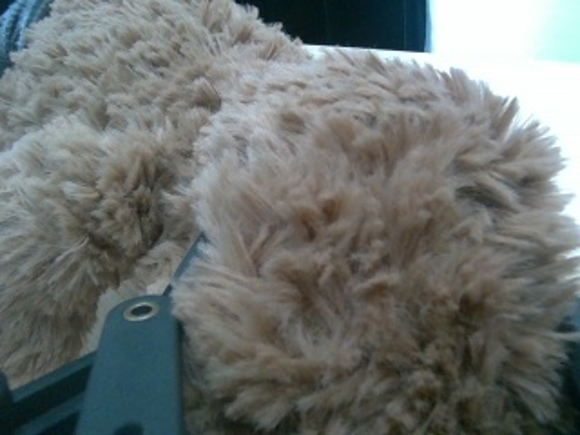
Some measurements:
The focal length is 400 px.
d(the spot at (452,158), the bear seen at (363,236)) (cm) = 2.2
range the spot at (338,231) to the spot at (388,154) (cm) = 1.7
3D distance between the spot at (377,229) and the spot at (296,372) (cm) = 2.8
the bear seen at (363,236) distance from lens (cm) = 6.9
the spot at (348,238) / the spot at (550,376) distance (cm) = 3.9
